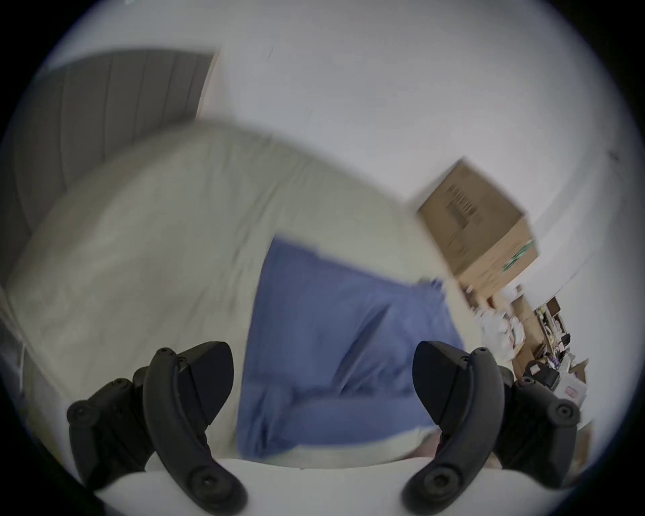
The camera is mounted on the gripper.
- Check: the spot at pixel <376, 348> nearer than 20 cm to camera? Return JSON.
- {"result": false}
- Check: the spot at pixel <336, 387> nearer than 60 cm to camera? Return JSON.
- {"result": true}
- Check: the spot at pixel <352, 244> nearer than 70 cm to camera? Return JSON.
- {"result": true}
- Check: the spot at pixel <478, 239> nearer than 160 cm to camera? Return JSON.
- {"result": true}
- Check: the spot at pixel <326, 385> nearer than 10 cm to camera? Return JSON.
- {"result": false}
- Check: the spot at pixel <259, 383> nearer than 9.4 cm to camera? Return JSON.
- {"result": false}
